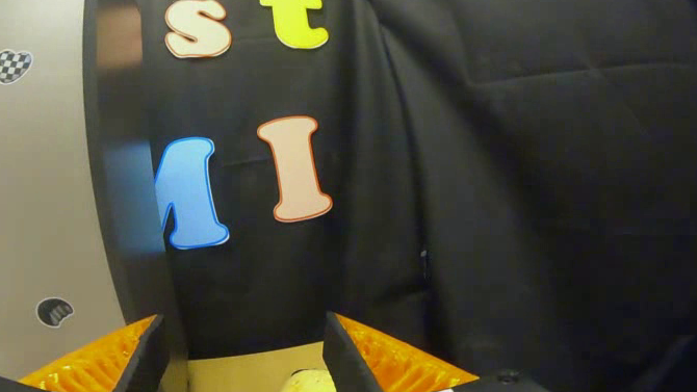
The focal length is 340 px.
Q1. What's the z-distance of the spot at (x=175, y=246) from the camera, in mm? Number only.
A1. 730

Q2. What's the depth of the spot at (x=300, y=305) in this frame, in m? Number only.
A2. 0.891

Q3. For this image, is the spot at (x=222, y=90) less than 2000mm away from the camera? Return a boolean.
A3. true

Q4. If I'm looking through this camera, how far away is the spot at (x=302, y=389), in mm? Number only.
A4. 513

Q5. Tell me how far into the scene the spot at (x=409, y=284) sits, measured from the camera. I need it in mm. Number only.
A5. 915

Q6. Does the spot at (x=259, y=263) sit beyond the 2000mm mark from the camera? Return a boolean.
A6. false

